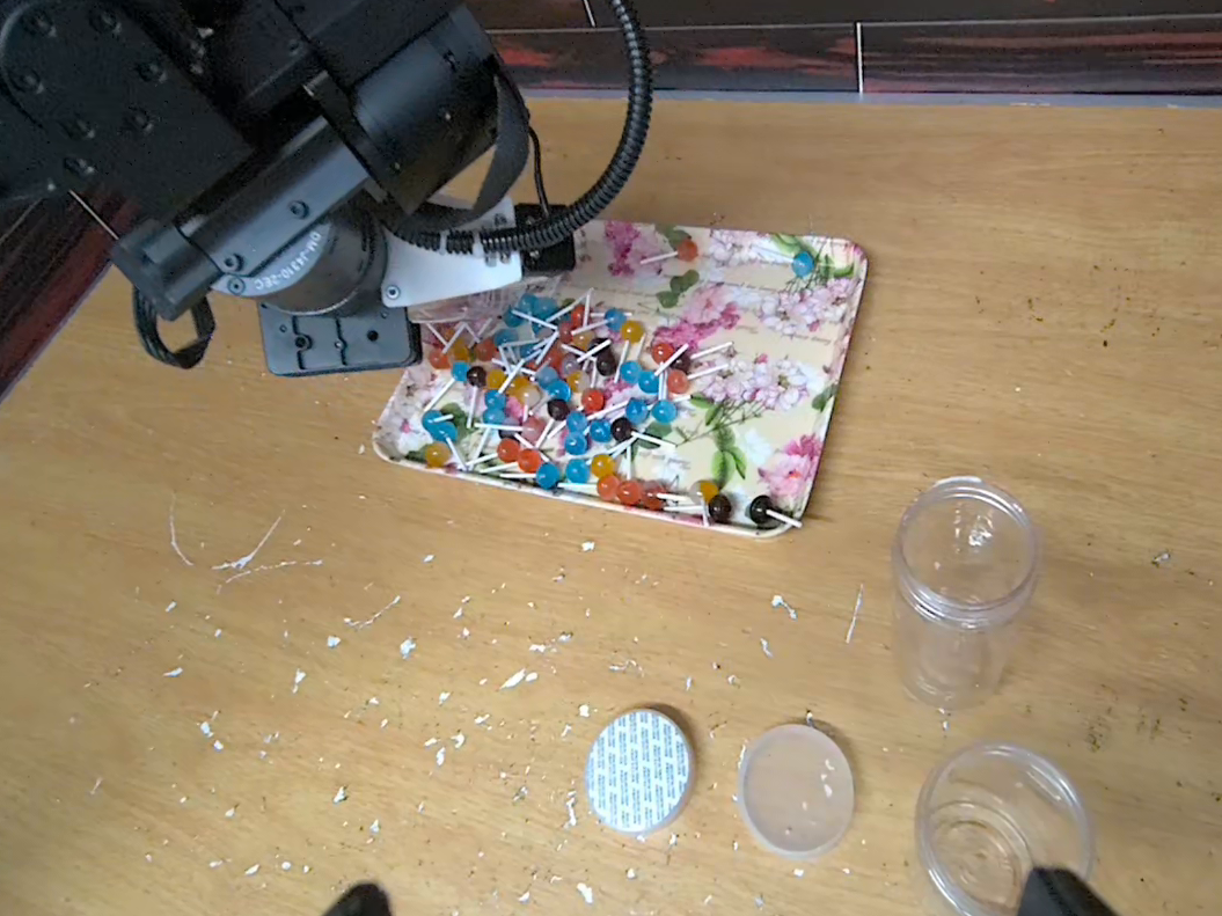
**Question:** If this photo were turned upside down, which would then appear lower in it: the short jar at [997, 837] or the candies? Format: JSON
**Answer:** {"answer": "the candies"}

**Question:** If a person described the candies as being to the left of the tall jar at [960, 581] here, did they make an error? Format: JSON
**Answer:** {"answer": "no"}

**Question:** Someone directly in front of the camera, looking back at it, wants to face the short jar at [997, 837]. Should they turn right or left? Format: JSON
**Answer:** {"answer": "left"}

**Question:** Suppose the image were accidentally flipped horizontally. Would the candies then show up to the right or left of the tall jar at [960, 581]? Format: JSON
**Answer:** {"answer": "right"}

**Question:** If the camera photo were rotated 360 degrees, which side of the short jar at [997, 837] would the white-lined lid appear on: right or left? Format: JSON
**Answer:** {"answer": "left"}

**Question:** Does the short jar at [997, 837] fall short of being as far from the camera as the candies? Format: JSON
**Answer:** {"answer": "yes"}

